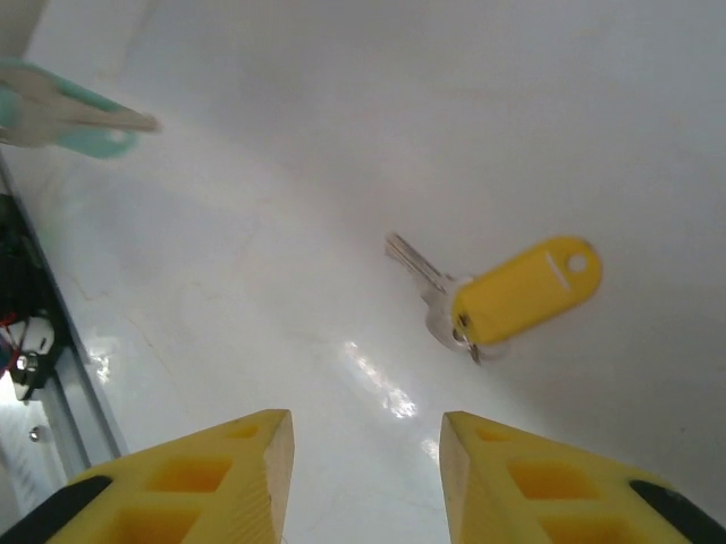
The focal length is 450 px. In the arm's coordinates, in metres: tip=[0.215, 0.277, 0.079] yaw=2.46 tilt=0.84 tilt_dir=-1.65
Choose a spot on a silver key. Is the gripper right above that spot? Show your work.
Silver key: pixel (437, 288)
Spot straight below the gripper: (471, 405)
Error right in the image: about -0.012 m
Error up in the image: about 0.040 m
Image right, in the arm's axes = (cos(yaw), sin(yaw)) = (cos(2.46), sin(2.46)) = (-0.777, 0.630)
Image up, in the arm's axes = (-sin(yaw), cos(yaw)) = (-0.630, -0.777)
Move = error right * image right + error up * image up = -0.012 * (-0.777, 0.630) + 0.040 * (-0.630, -0.777) = (-0.016, -0.039) m
Target = tip + move = (0.215, 0.277) + (-0.016, -0.039) = (0.199, 0.238) m
Length of the move = sqrt((-0.016)^2 + (-0.039)^2) = 0.042 m
Lined up (within 0.02 m)? 0.042 >= 0.02, so no
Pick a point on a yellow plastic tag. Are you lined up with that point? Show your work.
Yellow plastic tag: pixel (556, 274)
Spot straight below the gripper: (471, 405)
Error right in the image: about 0.028 m
Error up in the image: about 0.041 m
Image right, in the arm's axes = (cos(yaw), sin(yaw)) = (cos(2.46), sin(2.46)) = (-0.777, 0.630)
Image up, in the arm's axes = (-sin(yaw), cos(yaw)) = (-0.630, -0.777)
Move = error right * image right + error up * image up = 0.028 * (-0.777, 0.630) + 0.041 * (-0.630, -0.777) = (-0.048, -0.014) m
Target = tip + move = (0.215, 0.277) + (-0.048, -0.014) = (0.167, 0.263) m
Length of the move = sqrt((-0.048)^2 + (-0.014)^2) = 0.050 m
Lined up (within 0.02 m)? 0.050 >= 0.02, so no
